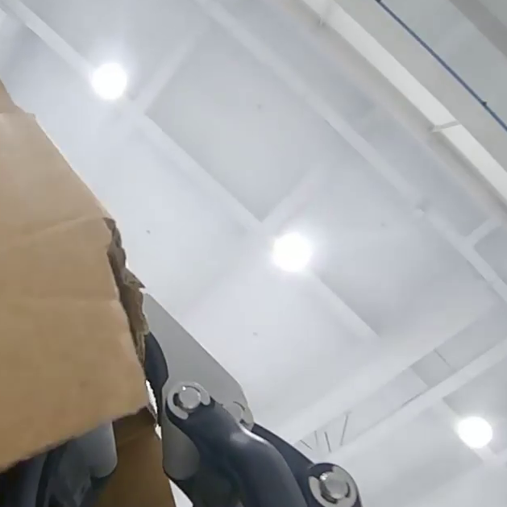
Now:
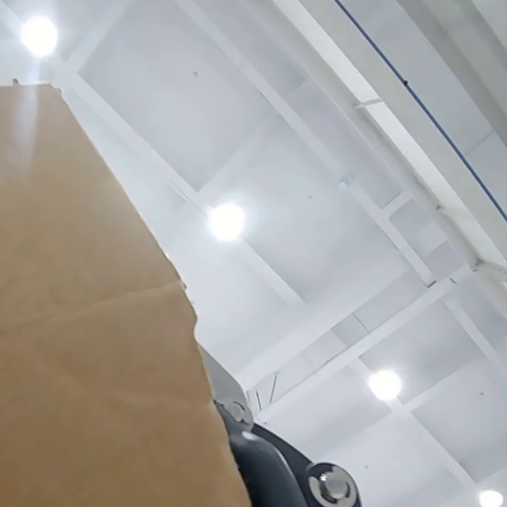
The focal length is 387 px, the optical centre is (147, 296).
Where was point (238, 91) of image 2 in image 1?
[303, 121]
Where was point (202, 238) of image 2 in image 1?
[265, 269]
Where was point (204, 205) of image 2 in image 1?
[268, 234]
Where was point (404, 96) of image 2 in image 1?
[484, 117]
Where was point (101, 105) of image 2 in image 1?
[165, 140]
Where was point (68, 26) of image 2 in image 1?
[135, 69]
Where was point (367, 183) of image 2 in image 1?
[448, 209]
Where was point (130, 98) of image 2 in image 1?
[193, 133]
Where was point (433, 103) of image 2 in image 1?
out of view
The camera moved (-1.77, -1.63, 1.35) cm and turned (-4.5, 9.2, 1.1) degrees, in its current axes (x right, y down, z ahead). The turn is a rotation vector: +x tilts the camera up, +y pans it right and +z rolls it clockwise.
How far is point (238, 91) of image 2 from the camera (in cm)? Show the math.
In image 1: (303, 121)
Lens distortion: small
With the camera's turn undone = (303, 121) rotated by (4.5, -9.2, -1.1) degrees = (236, 90)
Shift in x = 236 - 238 = -2 px, too small to triangulate
Depth by eye ≈ 576.2 cm
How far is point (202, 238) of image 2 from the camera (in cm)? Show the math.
In image 1: (265, 269)
Lens distortion: small
With the camera's turn undone = (265, 269) rotated by (4.5, -9.2, -1.1) degrees = (200, 238)
Shift in x = 200 - 202 = -2 px, too small to triangulate
Depth by eye ≈ 657.1 cm
